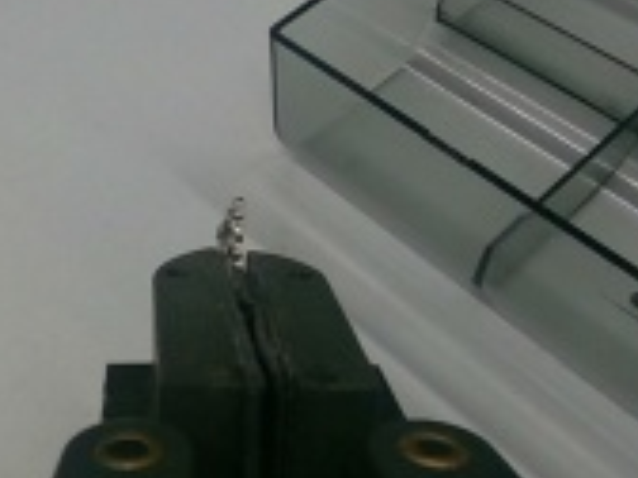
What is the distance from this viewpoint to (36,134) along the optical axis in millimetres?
220

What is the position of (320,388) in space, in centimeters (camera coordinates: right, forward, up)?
(0.0, 7.7, -1.4)

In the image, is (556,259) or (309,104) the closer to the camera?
(556,259)

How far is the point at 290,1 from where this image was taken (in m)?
0.25

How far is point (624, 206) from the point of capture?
0.682 feet

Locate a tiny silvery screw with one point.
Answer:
[233, 233]

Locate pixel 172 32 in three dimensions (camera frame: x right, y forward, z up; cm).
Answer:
(-4.4, 24.4, 6.1)

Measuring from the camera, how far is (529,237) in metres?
0.16

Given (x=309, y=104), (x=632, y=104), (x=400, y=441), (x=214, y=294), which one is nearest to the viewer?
(x=400, y=441)

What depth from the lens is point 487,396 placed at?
181mm

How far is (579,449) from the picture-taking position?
17.6 cm

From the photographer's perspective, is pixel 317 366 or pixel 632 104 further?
pixel 632 104

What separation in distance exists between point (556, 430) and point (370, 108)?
76 millimetres

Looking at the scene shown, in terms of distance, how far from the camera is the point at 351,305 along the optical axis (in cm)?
19.3

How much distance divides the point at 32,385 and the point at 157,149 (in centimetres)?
7.3

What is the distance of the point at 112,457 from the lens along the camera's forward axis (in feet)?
0.23

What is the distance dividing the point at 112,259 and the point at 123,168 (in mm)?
29

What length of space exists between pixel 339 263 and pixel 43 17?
0.13 m
